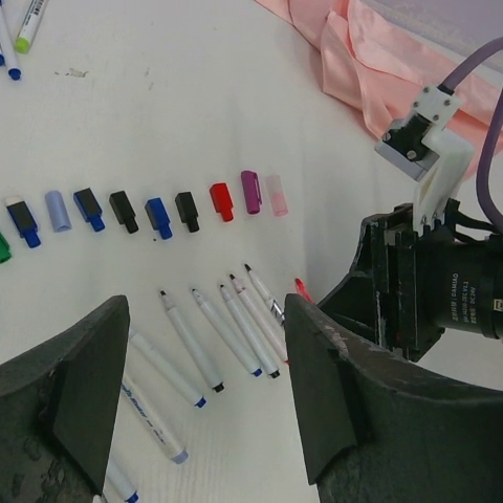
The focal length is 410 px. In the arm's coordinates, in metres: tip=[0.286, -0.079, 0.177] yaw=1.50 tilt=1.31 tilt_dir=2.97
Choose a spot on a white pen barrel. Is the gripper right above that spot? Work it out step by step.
White pen barrel: pixel (211, 374)
Going straight down, the gripper lands at: (124, 365)
Error right in the picture ≈ 0.063 m
Error up in the picture ≈ -0.005 m
Picture right, in the arm's axes = (cos(yaw), sin(yaw)) = (cos(1.50), sin(1.50)) = (0.071, 0.997)
Picture up, in the arm's axes = (-sin(yaw), cos(yaw)) = (-0.997, 0.071)
Move = error right × picture right + error up × picture up = 0.063 × (0.071, 0.997) + (-0.005) × (-0.997, 0.071) = (0.009, 0.062) m
Target = tip + move = (0.286, -0.079) + (0.009, 0.062) = (0.295, -0.017) m
Distance to move = √(0.009² + 0.062²) = 0.063 m
Lined up (within 0.02 m)? 0.063 ≥ 0.02, so no
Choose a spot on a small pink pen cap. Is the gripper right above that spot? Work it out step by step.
Small pink pen cap: pixel (274, 186)
Going straight down, the gripper lands at: (124, 365)
Error right in the picture ≈ 0.129 m
Error up in the picture ≈ 0.174 m
Picture right, in the arm's axes = (cos(yaw), sin(yaw)) = (cos(1.50), sin(1.50)) = (0.071, 0.997)
Picture up, in the arm's axes = (-sin(yaw), cos(yaw)) = (-0.997, 0.071)
Move = error right × picture right + error up × picture up = 0.129 × (0.071, 0.997) + 0.174 × (-0.997, 0.071) = (-0.164, 0.141) m
Target = tip + move = (0.286, -0.079) + (-0.164, 0.141) = (0.122, 0.062) m
Distance to move = √((-0.164)² + 0.141²) = 0.216 m
Lined up (within 0.02 m)? 0.216 ≥ 0.02, so no
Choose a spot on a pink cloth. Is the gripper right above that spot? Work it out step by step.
Pink cloth: pixel (376, 67)
Going straight down, the gripper lands at: (124, 365)
Error right in the picture ≈ 0.254 m
Error up in the picture ≈ 0.338 m
Picture right, in the arm's axes = (cos(yaw), sin(yaw)) = (cos(1.50), sin(1.50)) = (0.071, 0.997)
Picture up, in the arm's axes = (-sin(yaw), cos(yaw)) = (-0.997, 0.071)
Move = error right × picture right + error up × picture up = 0.254 × (0.071, 0.997) + 0.338 × (-0.997, 0.071) = (-0.319, 0.277) m
Target = tip + move = (0.286, -0.079) + (-0.319, 0.277) = (-0.033, 0.198) m
Distance to move = √((-0.319)² + 0.277²) = 0.422 m
Lined up (within 0.02 m)? 0.422 ≥ 0.02, so no
